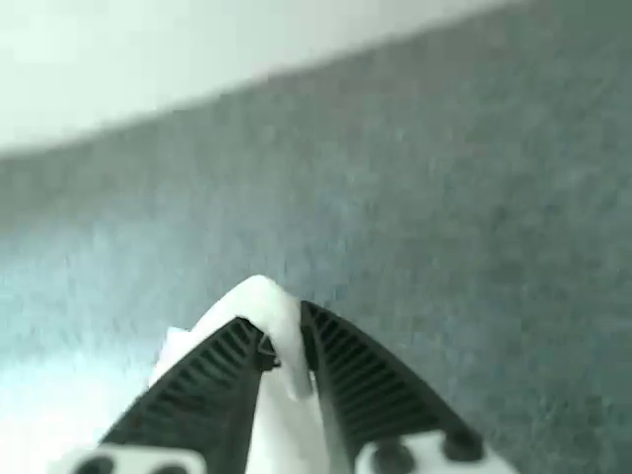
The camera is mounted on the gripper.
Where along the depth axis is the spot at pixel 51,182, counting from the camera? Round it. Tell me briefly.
The spot at pixel 51,182 lies at roughly 46 centimeters from the camera.
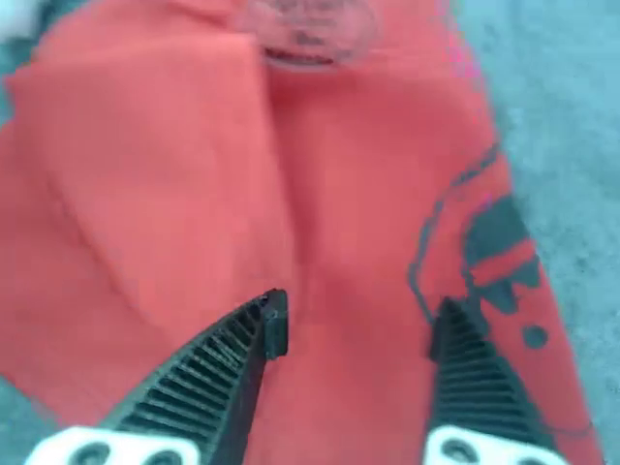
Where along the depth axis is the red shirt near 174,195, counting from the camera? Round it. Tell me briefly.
The red shirt near 174,195 lies at roughly 14 centimeters from the camera.
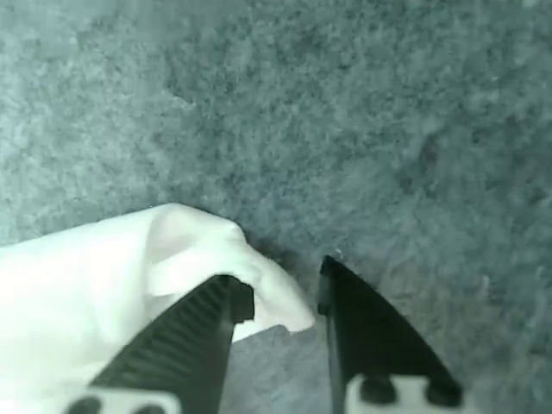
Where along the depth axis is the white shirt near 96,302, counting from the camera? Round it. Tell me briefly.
The white shirt near 96,302 lies at roughly 11 centimeters from the camera.
